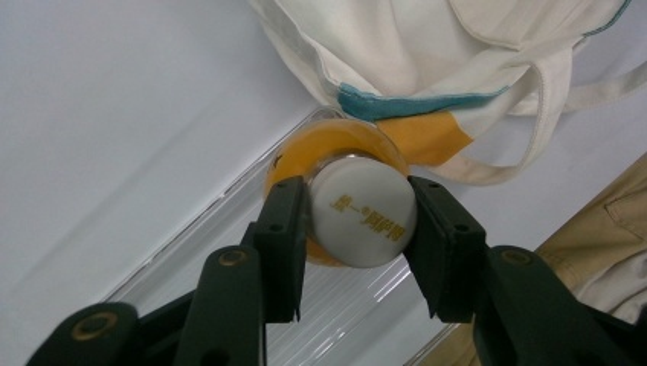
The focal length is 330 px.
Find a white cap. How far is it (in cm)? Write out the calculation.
Location: (362, 197)
Endpoints: (363, 157), (363, 267)
Apparent size = 267 − 157 = 110 px
True size ≈ 3.1 cm
Distance from the camera = focal length × true size / apparent size = 330 × 3.1 / 110 = 9.3 cm
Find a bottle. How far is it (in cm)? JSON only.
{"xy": [319, 148], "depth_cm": 12.4}
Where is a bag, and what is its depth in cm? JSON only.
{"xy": [428, 66], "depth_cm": 25.8}
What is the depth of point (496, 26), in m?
0.231
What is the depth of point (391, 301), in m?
0.277
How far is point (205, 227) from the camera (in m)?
0.256
